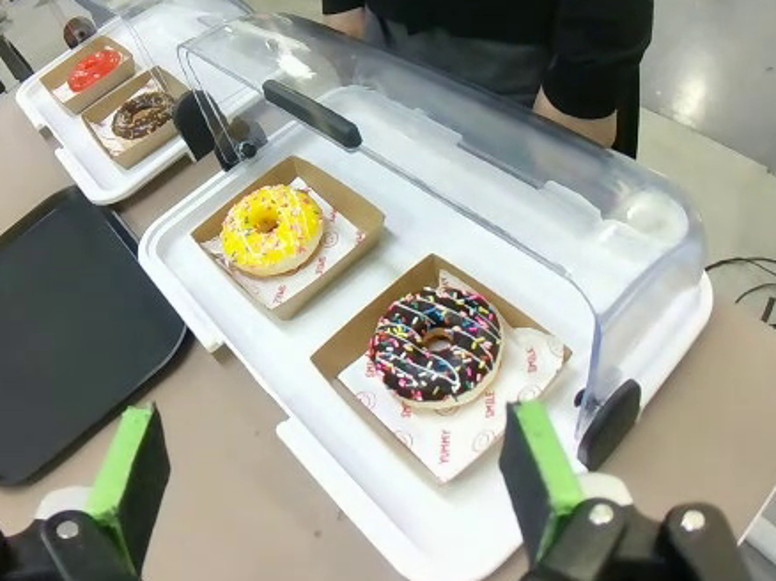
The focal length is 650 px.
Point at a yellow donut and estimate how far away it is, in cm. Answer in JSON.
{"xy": [275, 229], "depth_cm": 56.2}
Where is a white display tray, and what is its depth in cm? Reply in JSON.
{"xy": [452, 534], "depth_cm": 36.6}
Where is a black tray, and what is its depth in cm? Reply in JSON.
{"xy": [54, 326], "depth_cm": 66.8}
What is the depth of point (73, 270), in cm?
70.9
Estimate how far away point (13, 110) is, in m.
1.045
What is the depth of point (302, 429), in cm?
44.5
